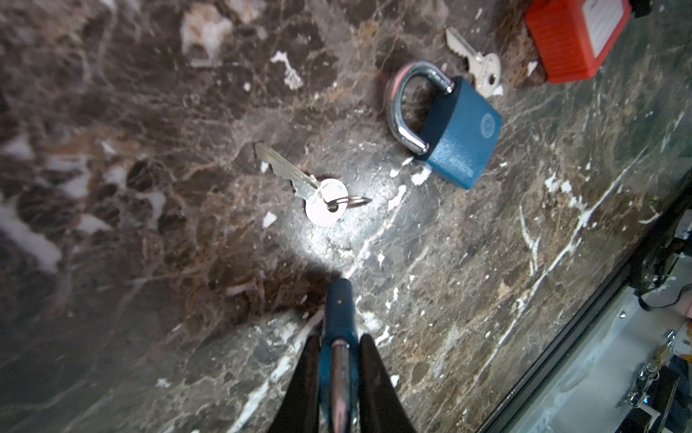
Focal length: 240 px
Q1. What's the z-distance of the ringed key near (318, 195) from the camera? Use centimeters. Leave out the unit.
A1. 10.0

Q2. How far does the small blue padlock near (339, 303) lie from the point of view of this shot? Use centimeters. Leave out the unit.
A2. 9.5

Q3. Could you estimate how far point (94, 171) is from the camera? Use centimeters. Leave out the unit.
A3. 7.0

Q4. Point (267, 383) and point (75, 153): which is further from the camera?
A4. point (267, 383)

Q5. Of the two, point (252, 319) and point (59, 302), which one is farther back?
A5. point (252, 319)

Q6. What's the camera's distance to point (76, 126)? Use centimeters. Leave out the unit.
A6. 6.6

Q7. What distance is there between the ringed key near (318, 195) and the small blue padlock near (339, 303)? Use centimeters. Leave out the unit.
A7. 4.1

